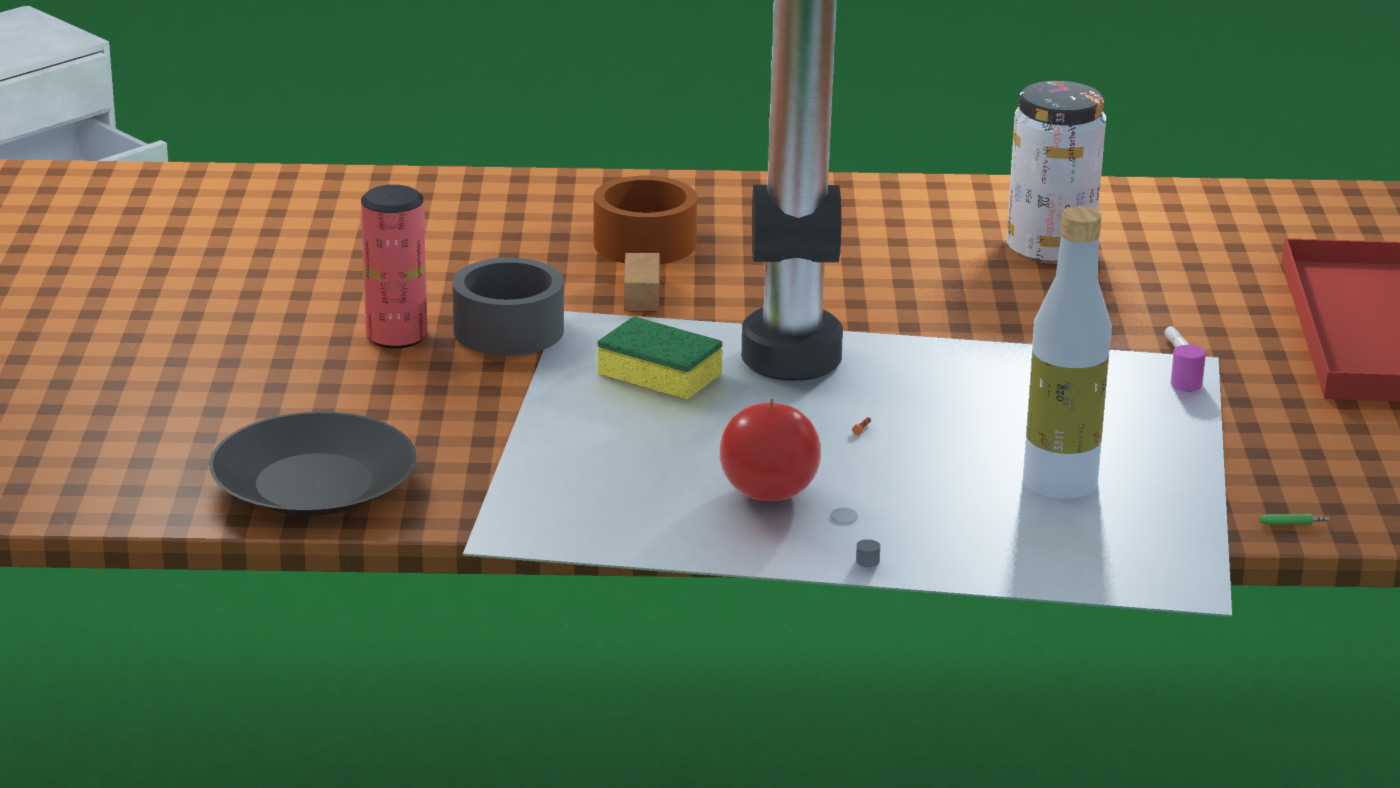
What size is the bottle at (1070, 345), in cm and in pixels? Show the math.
True span ≈ 23.7 cm
Edge pixels: (1059, 497), (1082, 206)
Span in pixels = √((1082 - 1059)² + (497 - 206)²) = 292 px
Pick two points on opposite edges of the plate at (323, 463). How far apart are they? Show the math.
True span ≈ 16.0 cm
Edge pixels: (209, 463), (414, 463)
Span in pixels = 414 - 209 = 205 px
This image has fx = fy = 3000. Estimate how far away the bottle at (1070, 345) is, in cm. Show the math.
Depth = focal length × true span / span in pixels = 3000 × 23.7 / 292 = 243.5 cm
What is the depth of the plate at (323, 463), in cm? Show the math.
Depth = focal length × true span / span in pixels = 3000 × 16.0 / 205 = 234.1 cm
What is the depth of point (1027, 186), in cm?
273.0
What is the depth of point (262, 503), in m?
2.29
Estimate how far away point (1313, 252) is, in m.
2.76
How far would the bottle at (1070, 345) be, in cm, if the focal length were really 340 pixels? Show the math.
Depth = focal length × true span / span in pixels = 340 × 23.7 / 292 = 27.6 cm
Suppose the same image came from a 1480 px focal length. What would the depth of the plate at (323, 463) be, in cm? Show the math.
Depth = focal length × true span / span in pixels = 1480 × 16.0 / 205 = 115.5 cm
